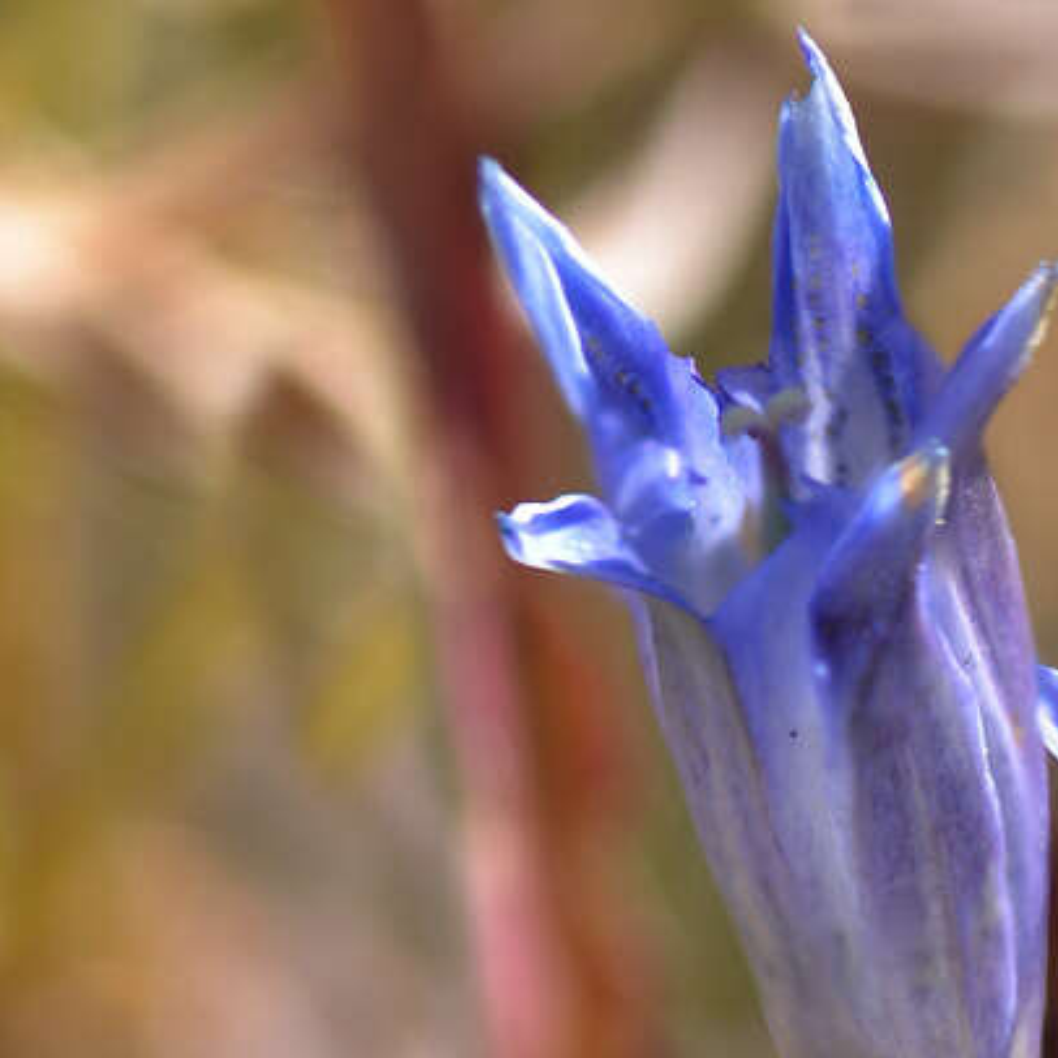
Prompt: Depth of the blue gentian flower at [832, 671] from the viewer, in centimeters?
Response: 12.3cm

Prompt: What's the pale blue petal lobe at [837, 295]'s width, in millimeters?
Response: 3mm

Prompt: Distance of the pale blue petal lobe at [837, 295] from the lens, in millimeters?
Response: 126mm

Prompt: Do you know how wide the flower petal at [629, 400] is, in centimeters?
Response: 0.3cm

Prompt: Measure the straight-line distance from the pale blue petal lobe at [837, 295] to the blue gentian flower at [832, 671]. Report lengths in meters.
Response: 0.011m

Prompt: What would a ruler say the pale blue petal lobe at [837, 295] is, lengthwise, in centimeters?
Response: 1.2cm

